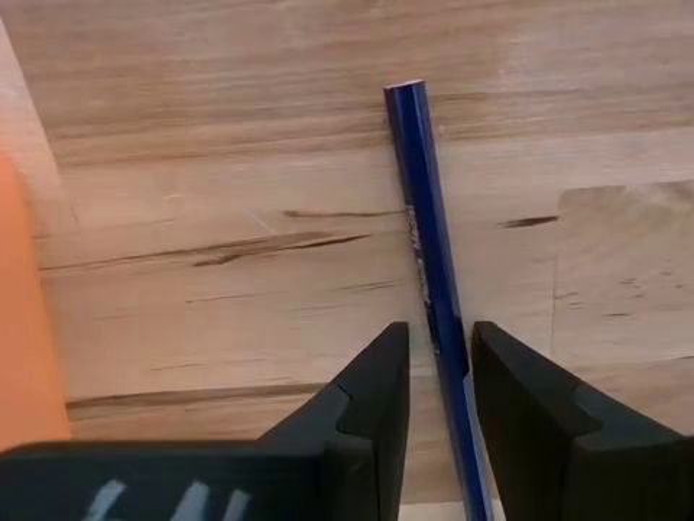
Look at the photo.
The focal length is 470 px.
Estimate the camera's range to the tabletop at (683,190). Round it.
About 9 cm
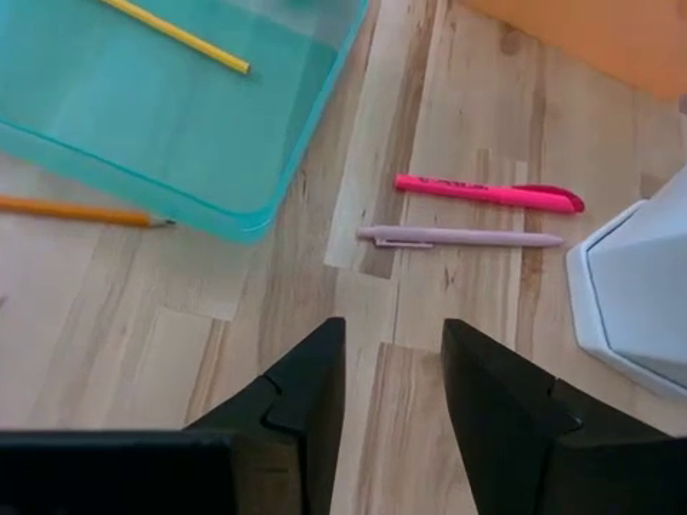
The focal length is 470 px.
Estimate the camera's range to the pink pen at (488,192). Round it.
About 32 cm
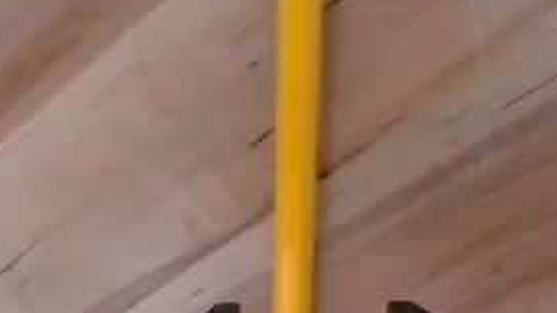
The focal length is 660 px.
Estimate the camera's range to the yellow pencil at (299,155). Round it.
About 13 cm
